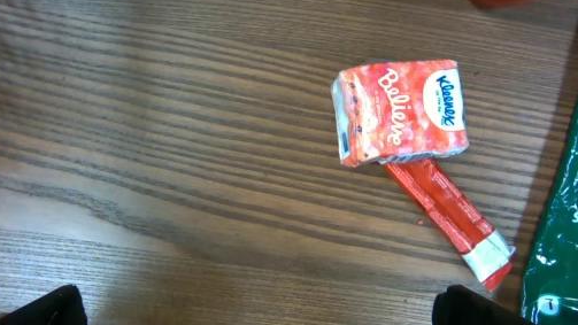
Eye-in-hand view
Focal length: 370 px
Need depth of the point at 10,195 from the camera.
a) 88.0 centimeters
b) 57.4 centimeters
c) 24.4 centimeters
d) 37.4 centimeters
c
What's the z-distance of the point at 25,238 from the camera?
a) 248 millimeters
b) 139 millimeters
a
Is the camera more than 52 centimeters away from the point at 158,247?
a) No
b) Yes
a
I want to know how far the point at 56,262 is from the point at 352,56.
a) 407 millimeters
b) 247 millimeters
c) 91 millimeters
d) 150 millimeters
b
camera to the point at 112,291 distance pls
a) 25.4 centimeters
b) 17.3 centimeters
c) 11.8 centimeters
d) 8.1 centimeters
a
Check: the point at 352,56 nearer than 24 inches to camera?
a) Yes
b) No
a
